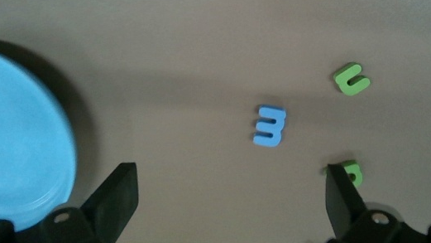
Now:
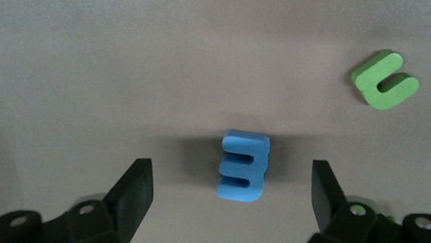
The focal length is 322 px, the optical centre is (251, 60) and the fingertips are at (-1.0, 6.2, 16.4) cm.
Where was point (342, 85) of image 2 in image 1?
[328, 80]
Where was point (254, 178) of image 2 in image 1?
[276, 132]
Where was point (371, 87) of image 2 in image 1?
[344, 82]
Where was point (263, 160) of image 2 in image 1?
[281, 122]
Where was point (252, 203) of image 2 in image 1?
[274, 147]
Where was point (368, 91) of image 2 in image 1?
[342, 85]
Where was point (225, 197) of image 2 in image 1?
[258, 143]
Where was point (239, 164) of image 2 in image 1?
[268, 124]
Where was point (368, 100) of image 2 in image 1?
[342, 90]
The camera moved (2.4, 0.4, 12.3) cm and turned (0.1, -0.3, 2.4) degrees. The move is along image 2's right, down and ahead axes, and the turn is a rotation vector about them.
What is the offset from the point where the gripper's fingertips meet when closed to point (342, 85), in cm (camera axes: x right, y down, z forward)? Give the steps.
Same point in image 1: (328, 80)
Lens distortion: small, but the shift is too small to rely on once the turn is undone
Depth by eye: about 15.8 cm
Right of the camera = (x - centre x) * depth / focal length = (342 - 251) * 15.8 / 322 = 4.5 cm
Down from the camera = (y - centre y) * depth / focal length = (85 - 60) * 15.8 / 322 = 1.2 cm
From the fingertips = (right, down, depth) - fingertips = (4.5, 1.2, 15.8) - (-1.0, 6.2, 16.4) = (5.5, -5.0, -0.6) cm
Between the fingers? no
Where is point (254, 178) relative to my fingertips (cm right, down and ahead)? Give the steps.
Same point in image 1: (276, 132)
Lens distortion: small
With the camera's turn undone = (276, 132) rotated by (-0.1, 0.3, -2.4) degrees = (281, 131)
Shift in y = 131 - 178 = -47 px
Pixels from centre = 131 - 60 = 71 px
Depth = (focal length * move down - pixels from centre * move ahead) / shift = (322 * 0.4 - 71 * 12.3) / (-47) = (128.8 - 873.3) / (-47) = -744.5 / (-47) = 15.8 cm
Right of the camera = (x - centre x) * depth / focal length = (254 - 251) * 15.8 / 322 = 0.1 cm
Down from the camera = (y - centre y) * depth / focal length = (178 - 60) * 15.8 / 322 = 5.8 cm
From the fingertips = (right, down, depth) - fingertips = (0.1, 5.8, 15.8) - (-1.0, 6.2, 16.4) = (1.1, -0.4, -0.6) cm
Between the fingers? yes
